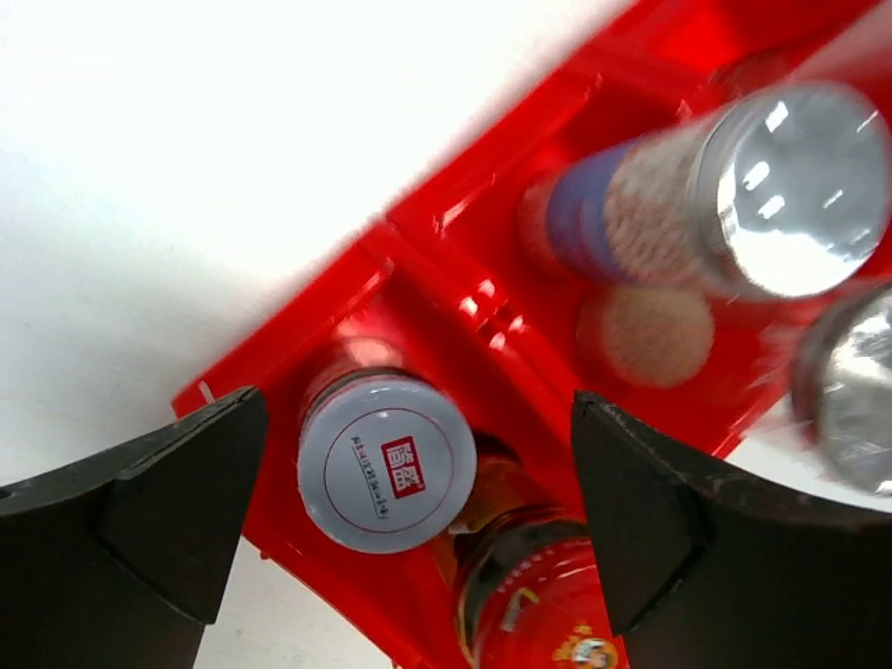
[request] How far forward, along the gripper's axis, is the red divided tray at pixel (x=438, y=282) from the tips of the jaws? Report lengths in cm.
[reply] Looks like 7.2 centimeters.
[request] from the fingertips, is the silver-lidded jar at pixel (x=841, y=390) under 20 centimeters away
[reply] yes
